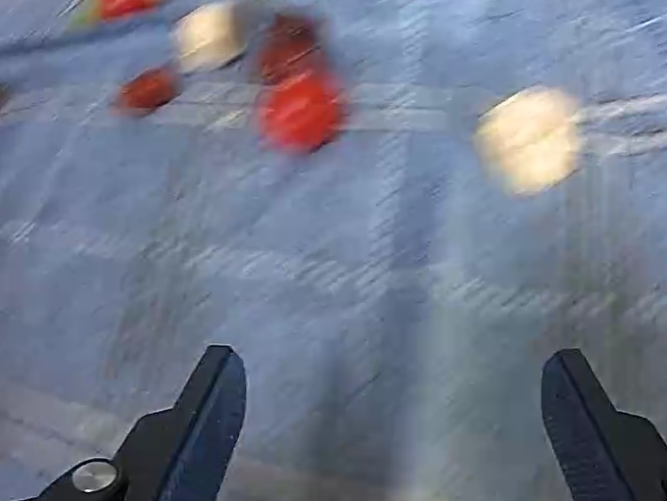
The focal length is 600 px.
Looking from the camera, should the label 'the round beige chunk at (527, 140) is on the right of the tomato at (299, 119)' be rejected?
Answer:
no
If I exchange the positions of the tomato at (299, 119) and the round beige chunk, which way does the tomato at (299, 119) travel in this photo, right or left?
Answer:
right
